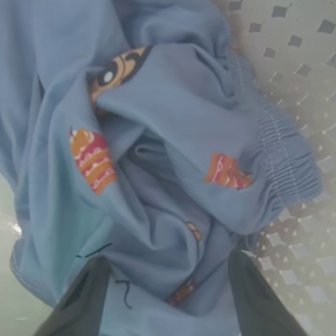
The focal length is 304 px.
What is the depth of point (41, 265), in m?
0.11
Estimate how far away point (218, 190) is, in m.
0.10
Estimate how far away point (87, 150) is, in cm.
8.9
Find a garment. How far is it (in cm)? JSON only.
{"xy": [153, 176], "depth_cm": 9.9}
